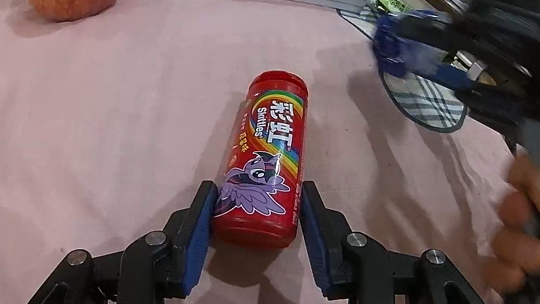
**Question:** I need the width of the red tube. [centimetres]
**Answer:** 3.0 cm

